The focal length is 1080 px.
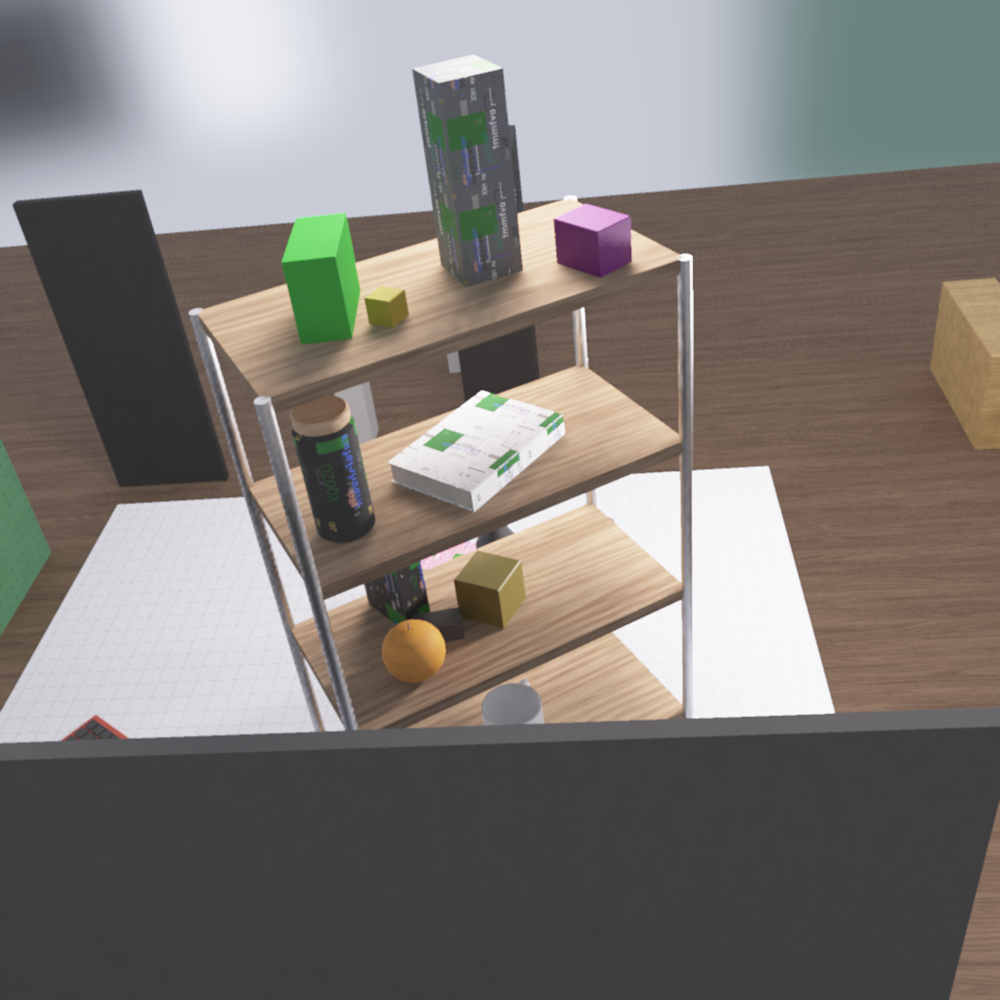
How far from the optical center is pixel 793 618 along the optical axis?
167.0 centimetres

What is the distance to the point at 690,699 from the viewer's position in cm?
149.7

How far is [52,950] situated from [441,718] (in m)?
0.61

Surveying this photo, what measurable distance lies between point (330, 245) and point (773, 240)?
441.8 cm

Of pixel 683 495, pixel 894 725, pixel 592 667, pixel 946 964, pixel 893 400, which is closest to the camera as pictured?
pixel 894 725

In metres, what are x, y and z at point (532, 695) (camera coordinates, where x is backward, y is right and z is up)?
(-1.452, 0.044, -0.263)

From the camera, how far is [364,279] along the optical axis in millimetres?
1166

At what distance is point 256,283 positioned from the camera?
5.32 metres

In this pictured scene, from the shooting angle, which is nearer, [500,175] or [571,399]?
[500,175]

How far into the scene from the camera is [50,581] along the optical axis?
352.2 centimetres

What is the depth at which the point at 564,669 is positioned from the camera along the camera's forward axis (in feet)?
5.28

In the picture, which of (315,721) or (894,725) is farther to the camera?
(315,721)

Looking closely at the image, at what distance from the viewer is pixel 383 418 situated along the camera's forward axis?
4.14 metres

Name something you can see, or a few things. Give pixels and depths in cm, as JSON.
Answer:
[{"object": "jar", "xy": [333, 469], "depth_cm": 110.2}, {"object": "block", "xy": [490, 588], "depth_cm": 132.9}]

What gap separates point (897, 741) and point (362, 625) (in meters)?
0.73

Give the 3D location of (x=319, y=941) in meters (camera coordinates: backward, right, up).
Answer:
(-1.062, -0.177, -0.434)

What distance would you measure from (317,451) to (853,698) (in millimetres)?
2068

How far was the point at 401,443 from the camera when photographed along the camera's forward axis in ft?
4.32
